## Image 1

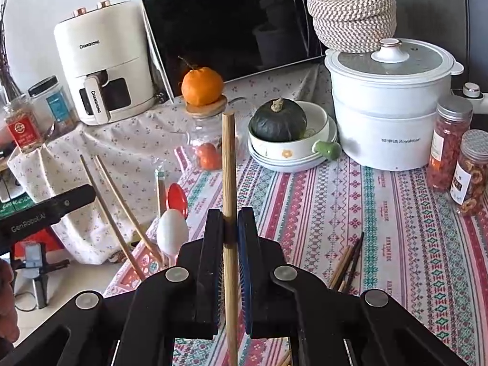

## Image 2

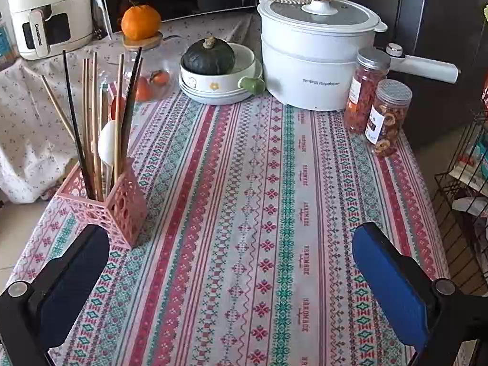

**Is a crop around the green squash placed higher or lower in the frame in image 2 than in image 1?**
Higher

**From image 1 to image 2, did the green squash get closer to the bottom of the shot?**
No

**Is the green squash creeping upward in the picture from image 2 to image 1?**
No

